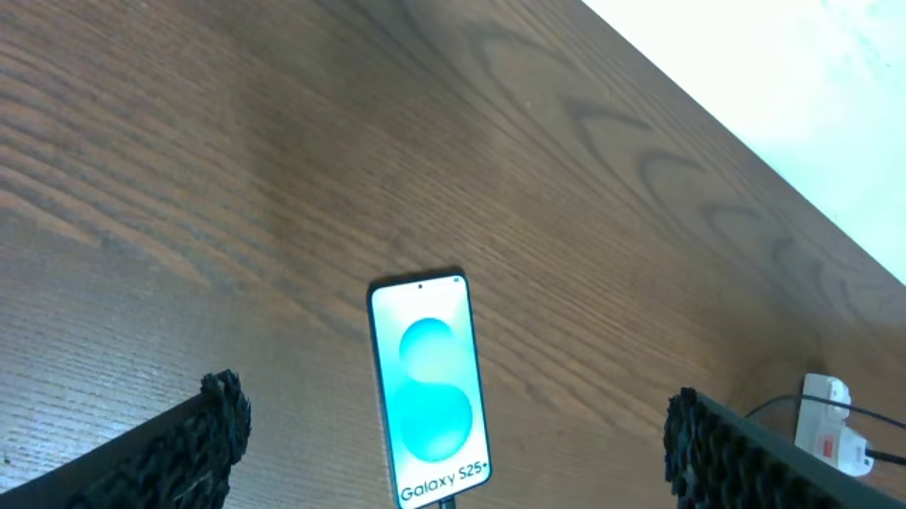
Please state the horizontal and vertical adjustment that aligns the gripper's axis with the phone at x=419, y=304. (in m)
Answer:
Left: 0.026m / down: 0.101m.
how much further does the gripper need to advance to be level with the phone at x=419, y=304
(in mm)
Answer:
Approximately 204mm.
